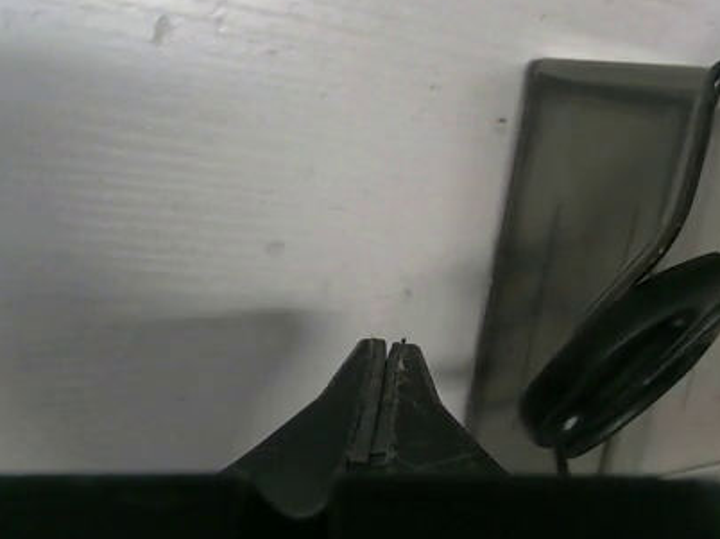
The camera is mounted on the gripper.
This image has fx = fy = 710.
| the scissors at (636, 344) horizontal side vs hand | right |
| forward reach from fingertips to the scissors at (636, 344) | 7 mm |
